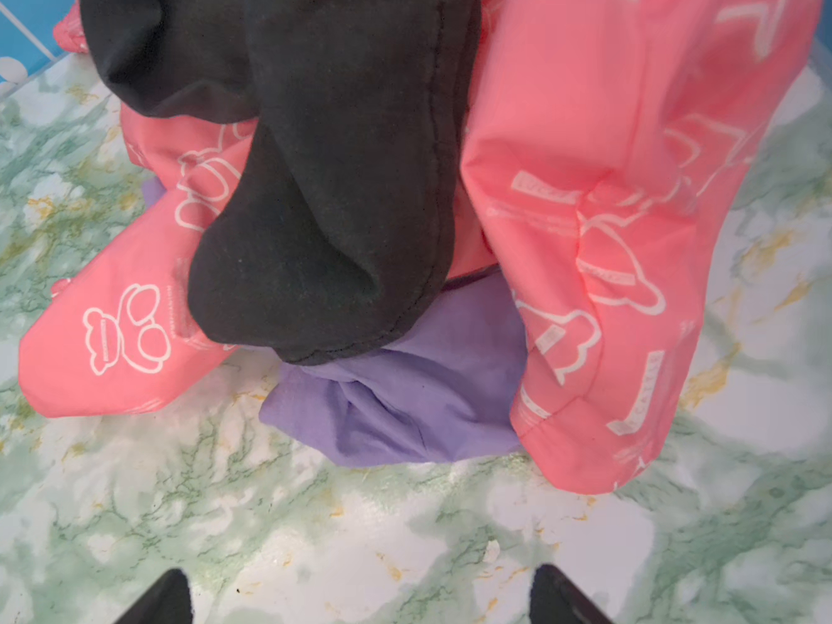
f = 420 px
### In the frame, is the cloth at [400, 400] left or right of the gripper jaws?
right

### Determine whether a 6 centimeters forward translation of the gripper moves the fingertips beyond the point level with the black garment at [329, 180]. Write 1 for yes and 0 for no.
0

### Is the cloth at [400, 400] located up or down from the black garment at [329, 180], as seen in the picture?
down

